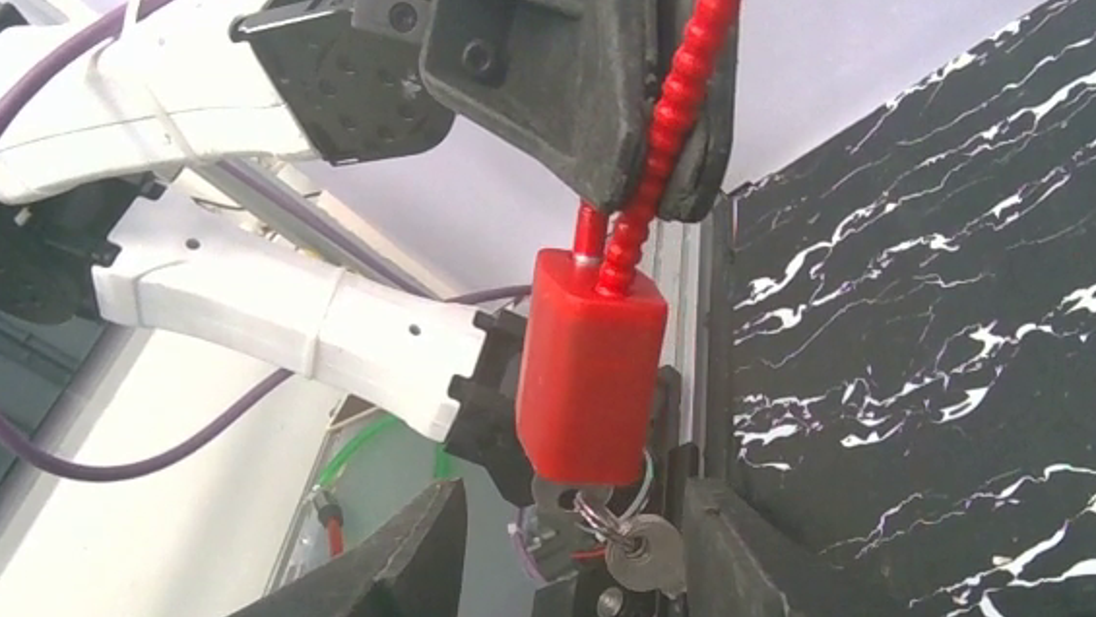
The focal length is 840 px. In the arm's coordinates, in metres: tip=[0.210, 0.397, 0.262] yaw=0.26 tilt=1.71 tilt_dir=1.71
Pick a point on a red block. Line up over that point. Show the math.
Red block: at (592, 332)
Where the gripper would land: (574, 492)
Gap right in the picture ≈ 0.026 m
Gap up in the picture ≈ -0.002 m
Picture right, in the arm's axes = (cos(yaw), sin(yaw)) = (cos(0.26), sin(0.26)) = (0.966, 0.257)
Picture up, in the arm's axes = (-sin(yaw), cos(yaw)) = (-0.257, 0.966)
Move = gap right × picture right + gap up × picture up = 0.026 × (0.966, 0.257) + (-0.002) × (-0.257, 0.966) = (0.026, 0.005) m
New position = tip + move = (0.210, 0.397) + (0.026, 0.005) = (0.236, 0.402) m
Distance to move = √(0.026² + 0.005²) = 0.026 m
Lined up before moving (within 0.02 m)? 0.026 ≥ 0.02, so no
